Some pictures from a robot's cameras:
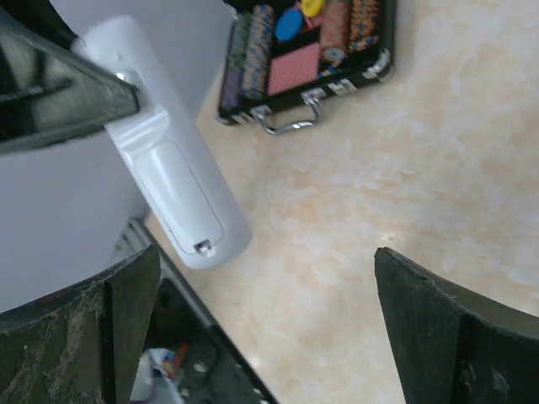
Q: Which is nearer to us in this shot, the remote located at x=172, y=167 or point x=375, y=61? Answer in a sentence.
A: Looking at the remote located at x=172, y=167 and point x=375, y=61, what sits nearer the lens is the remote located at x=172, y=167.
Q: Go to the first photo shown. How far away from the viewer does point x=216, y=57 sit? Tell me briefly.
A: Looking through the camera, point x=216, y=57 is about 74.9 centimeters away.
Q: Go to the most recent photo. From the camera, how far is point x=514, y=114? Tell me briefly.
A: The camera is separated from point x=514, y=114 by 33.7 centimeters.
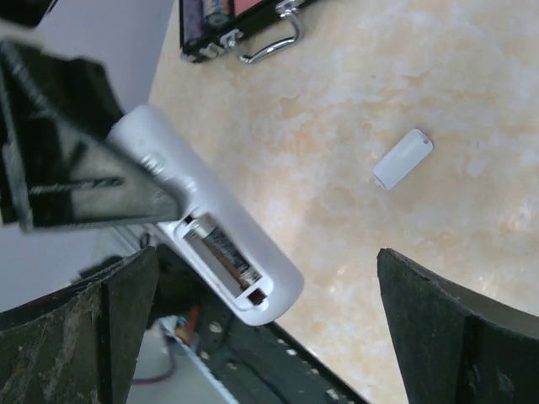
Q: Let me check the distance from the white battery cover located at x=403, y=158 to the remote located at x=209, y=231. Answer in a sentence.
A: The white battery cover located at x=403, y=158 and the remote located at x=209, y=231 are 22.1 centimeters apart.
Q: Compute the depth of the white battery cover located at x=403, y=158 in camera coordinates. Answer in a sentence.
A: The depth of the white battery cover located at x=403, y=158 is 34.1 centimeters.
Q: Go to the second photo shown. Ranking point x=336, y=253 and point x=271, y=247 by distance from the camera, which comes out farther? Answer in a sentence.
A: Measured from the camera, the farther of point x=336, y=253 and point x=271, y=247 is point x=336, y=253.
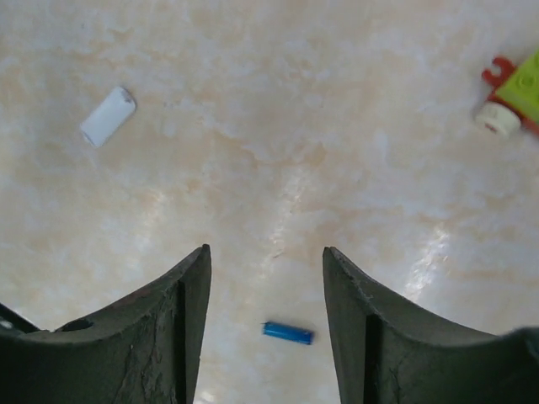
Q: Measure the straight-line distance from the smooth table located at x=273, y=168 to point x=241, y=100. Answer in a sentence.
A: Measured in 3D, the distance from the smooth table located at x=273, y=168 to point x=241, y=100 is 6.6 centimeters.
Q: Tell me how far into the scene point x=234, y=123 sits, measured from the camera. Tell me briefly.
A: Measured from the camera, point x=234, y=123 is 31.7 centimeters away.
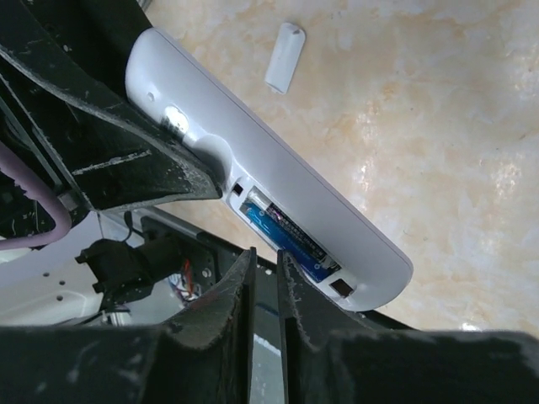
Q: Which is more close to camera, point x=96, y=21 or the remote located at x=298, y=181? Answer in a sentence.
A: When point x=96, y=21 and the remote located at x=298, y=181 are compared by distance to the camera, the closer is the remote located at x=298, y=181.
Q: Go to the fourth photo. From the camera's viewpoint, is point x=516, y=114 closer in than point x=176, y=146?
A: no
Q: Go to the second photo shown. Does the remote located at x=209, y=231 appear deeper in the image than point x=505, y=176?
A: no
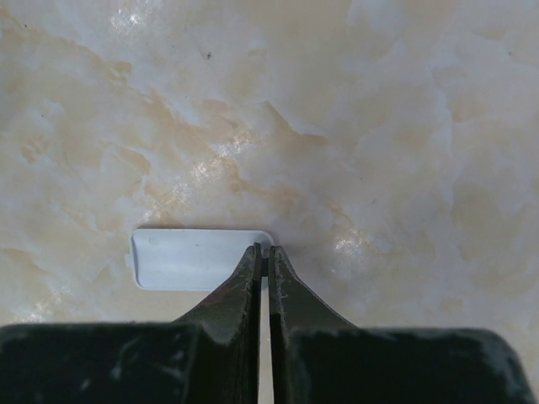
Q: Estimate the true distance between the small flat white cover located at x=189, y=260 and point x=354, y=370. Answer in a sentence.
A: In the real scene, the small flat white cover located at x=189, y=260 and point x=354, y=370 are separated by 12.9 centimeters, point to point.
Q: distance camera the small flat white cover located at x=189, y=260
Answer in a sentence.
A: The depth of the small flat white cover located at x=189, y=260 is 15.4 centimeters.
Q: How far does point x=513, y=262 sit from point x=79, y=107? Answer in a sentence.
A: In the real scene, point x=79, y=107 and point x=513, y=262 are separated by 18.8 centimeters, point to point.
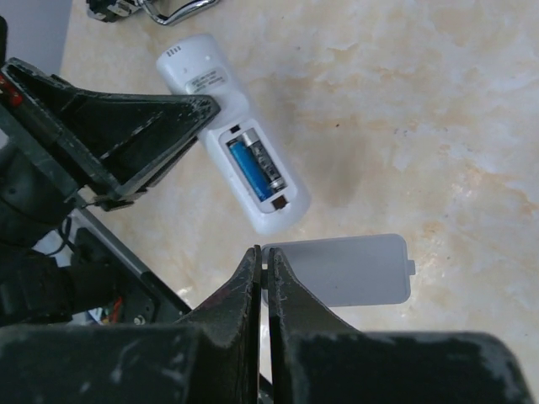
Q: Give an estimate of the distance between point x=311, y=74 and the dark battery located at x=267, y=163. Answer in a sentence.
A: The distance from point x=311, y=74 to the dark battery located at x=267, y=163 is 11.5 centimeters.
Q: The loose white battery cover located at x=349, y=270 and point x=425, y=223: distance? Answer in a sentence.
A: The distance from the loose white battery cover located at x=349, y=270 to point x=425, y=223 is 14.4 centimeters.
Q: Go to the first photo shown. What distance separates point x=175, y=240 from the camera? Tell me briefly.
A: Point x=175, y=240 is at a depth of 20.2 centimeters.
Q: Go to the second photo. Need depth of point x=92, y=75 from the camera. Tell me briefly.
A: Along the camera's viewing axis, point x=92, y=75 is 22.9 centimeters out.
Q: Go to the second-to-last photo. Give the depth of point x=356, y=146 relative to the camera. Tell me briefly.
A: The distance from the camera to point x=356, y=146 is 14.2 centimeters.
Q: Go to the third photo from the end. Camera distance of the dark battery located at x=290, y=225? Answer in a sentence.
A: From the lens, the dark battery located at x=290, y=225 is about 13.8 centimeters away.
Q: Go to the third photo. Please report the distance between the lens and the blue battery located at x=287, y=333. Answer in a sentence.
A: The distance from the camera to the blue battery located at x=287, y=333 is 30.6 centimeters.
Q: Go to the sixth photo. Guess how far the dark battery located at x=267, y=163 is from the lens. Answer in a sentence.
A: The camera depth at the dark battery located at x=267, y=163 is 24.5 centimeters.
